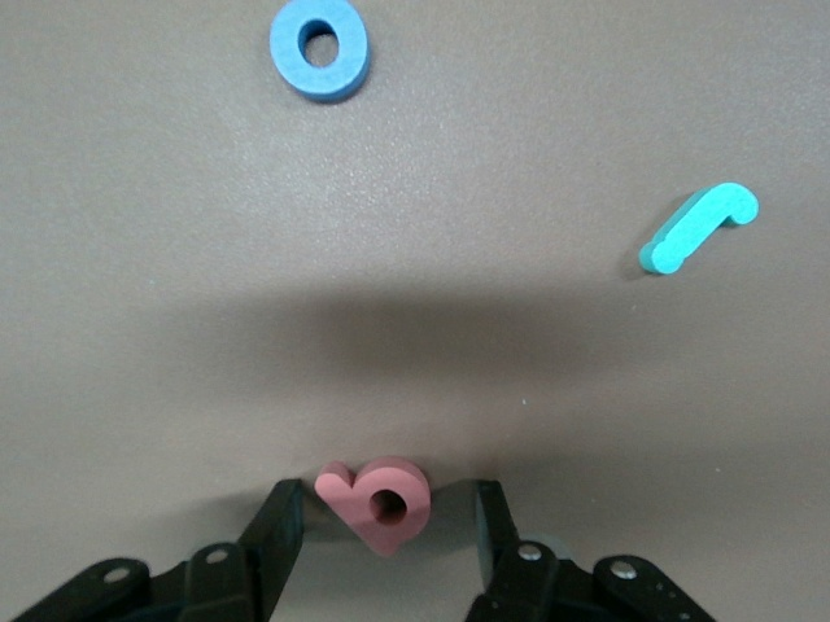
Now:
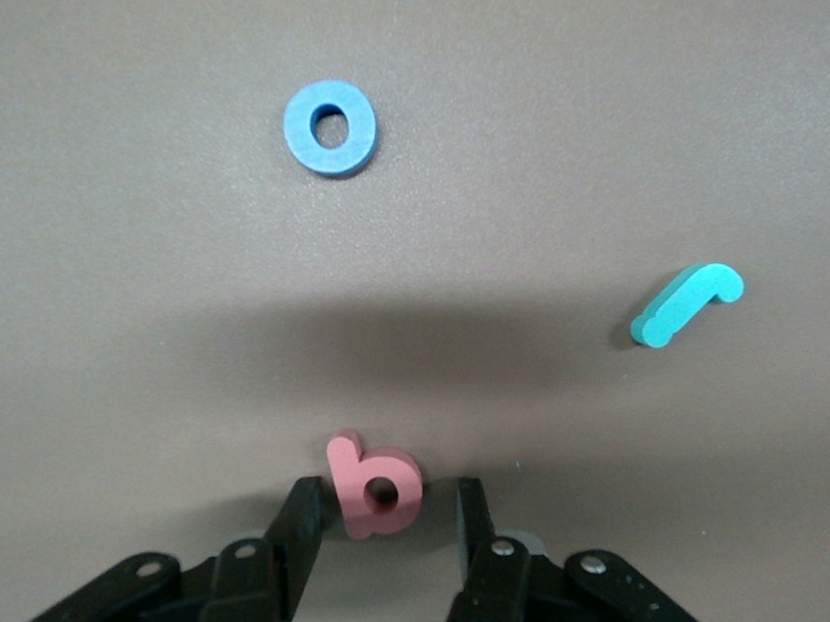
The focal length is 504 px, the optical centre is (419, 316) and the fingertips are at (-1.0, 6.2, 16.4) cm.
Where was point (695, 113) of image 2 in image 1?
[705, 23]
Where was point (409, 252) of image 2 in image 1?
[406, 180]
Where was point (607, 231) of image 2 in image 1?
[614, 153]
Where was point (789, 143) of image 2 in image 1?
[806, 54]
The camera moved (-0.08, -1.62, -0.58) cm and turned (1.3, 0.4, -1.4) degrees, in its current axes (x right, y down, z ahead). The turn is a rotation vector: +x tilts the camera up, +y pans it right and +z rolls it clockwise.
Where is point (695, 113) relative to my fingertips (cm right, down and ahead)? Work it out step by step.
Same point in image 1: (705, 23)
Lens distortion: small
Corrected for the turn = (705, 23) rotated by (-1.3, -0.4, 1.4) degrees = (704, 46)
Parallax in y = 46 − 113 = -67 px
Pixels from centre = 46 − 316 = -270 px
Depth = (focal length × move down − pixels from centre × move ahead) ÷ parallax = (504 × (-1.62) − (-270) × (-0.58)) ÷ (-67) = (-816.48 − 156.6) ÷ (-67) = -973.08 ÷ (-67) = 14.5 cm
Right of the camera ≈ 8.1 cm
Down from the camera ≈ -5.9 cm
Offset = (right, down, depth) − fingertips = (8.1, -5.9, 14.5) − (-1.0, 6.2, 16.4) = (9.1, -12.1, -1.9) cm
Between the fingers? no
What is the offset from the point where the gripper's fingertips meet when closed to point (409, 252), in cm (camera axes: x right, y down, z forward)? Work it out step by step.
Same point in image 1: (406, 180)
Lens distortion: small
Corrected for the turn = (406, 180) rotated by (-1.3, -0.4, 1.4) degrees = (406, 192)
Parallax in y = 192 − 252 = -60 px
Pixels from centre = 192 − 316 = -124 px
Depth = (focal length × move down − pixels from centre × move ahead) ÷ parallax = (504 × (-1.62) − (-124) × (-0.58)) ÷ (-60) = (-816.48 − 71.92) ÷ (-60) = -888.4 ÷ (-60) = 14.8 cm
Right of the camera = (x − centre x) × depth ÷ focal length = (409 − 419) × 14.8 ÷ 504 = -0.3 cm
Down from the camera = (y − centre y) × depth ÷ focal length = (252 − 316) × 14.8 ÷ 504 = -1.9 cm
Offset = (right, down, depth) − fingertips = (-0.3, -1.9, 14.8) − (-1.0, 6.2, 16.4) = (0.7, -8.1, -1.6) cm
Between the fingers? no
